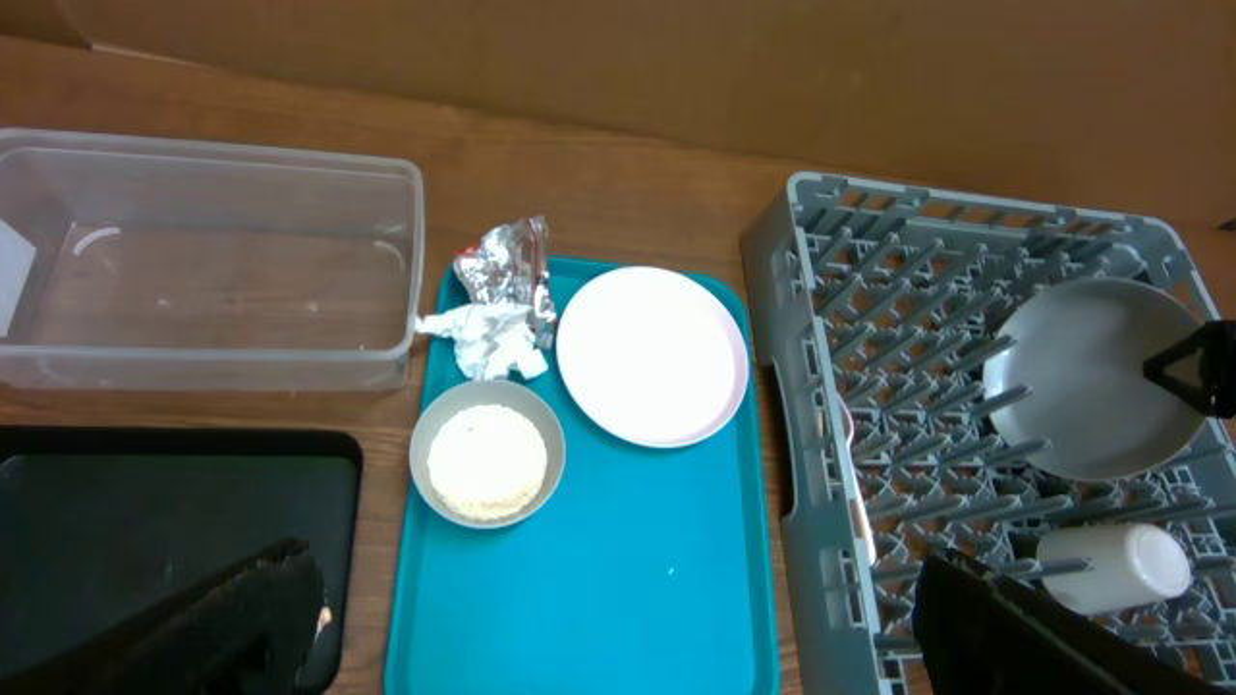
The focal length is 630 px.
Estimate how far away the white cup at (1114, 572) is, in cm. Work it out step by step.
Actual span ≈ 6.9 cm
Edge pixels: (1107, 525), (1121, 609)
Apparent span = √((1121 − 1107)² + (609 − 525)²) = 85 px
Depth = focal length × actual span ÷ apparent span = 630 × 6.9 ÷ 85 = 51.1 cm
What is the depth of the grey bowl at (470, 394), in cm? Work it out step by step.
Actual span ≈ 12.2 cm
Edge pixels: (410, 454), (564, 454)
Apparent span = 564 − 410 = 154 px
Depth = focal length × actual span ÷ apparent span = 630 × 12.2 ÷ 154 = 49.9 cm
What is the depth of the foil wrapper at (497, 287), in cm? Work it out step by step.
Actual span ≈ 7.1 cm
Edge pixels: (469, 290), (547, 282)
Apparent span = √((547 − 469)² + (290 − 282)²) = 78 px
Depth = focal length × actual span ÷ apparent span = 630 × 7.1 ÷ 78 = 57.3 cm
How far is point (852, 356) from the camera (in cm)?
65.8
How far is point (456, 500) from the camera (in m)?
0.51
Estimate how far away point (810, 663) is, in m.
0.50
